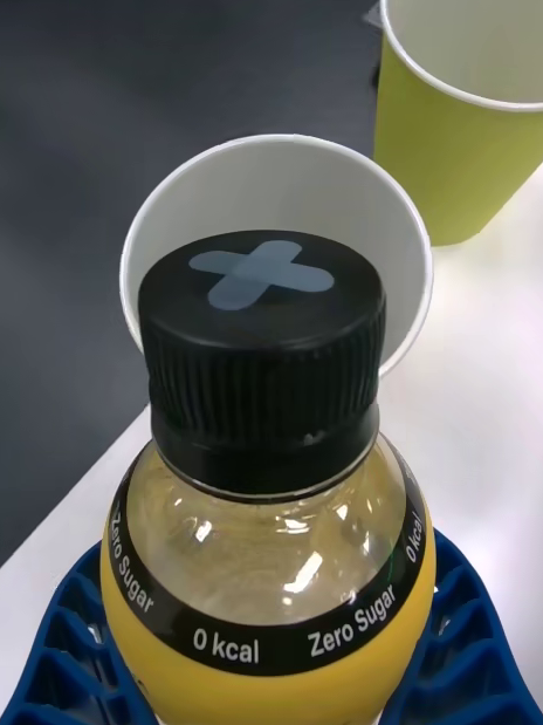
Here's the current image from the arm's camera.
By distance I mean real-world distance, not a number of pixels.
Q1. Find the distance between the spot at pixel (77,282) and the spot at pixel (188,24).
A1. Around 44.1 cm

Q2. I need to know which of the spot at pixel (15,161) and the spot at pixel (413,190) is farther from the camera.
A2. The spot at pixel (15,161)

Q3. Which object lies further away from the lens, the spot at pixel (435,302) or the spot at pixel (188,24)?
A3. The spot at pixel (188,24)

Q4. Which of the spot at pixel (77,282) and the spot at pixel (21,52) is the camera farther from?
A4. The spot at pixel (21,52)

Q5. Estimate the camera's range to the spot at pixel (57,429).
A5. Around 51.3 cm

